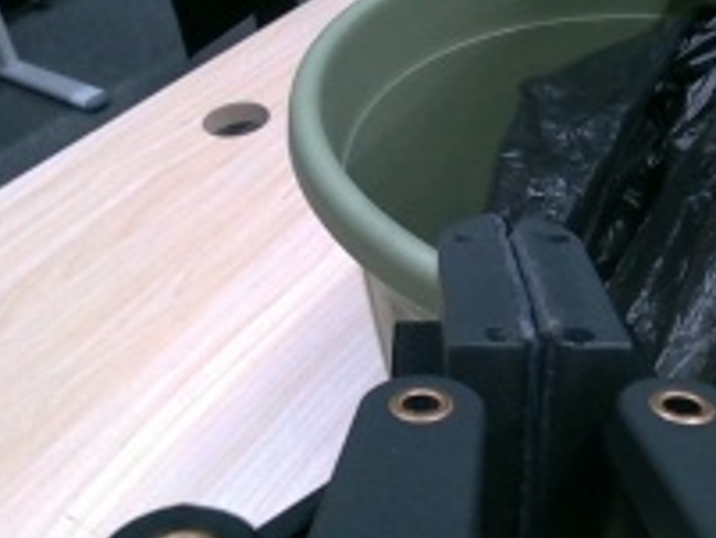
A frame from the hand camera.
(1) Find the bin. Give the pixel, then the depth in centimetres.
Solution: (393, 30), 26.0 centimeters
